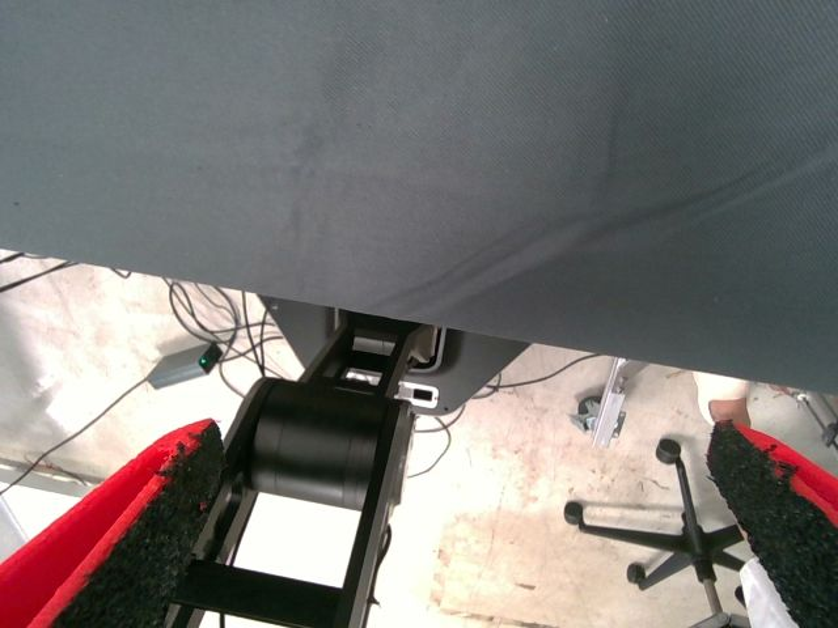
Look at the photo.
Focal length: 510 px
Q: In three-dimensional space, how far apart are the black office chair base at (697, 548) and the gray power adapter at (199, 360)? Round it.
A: 160 cm.
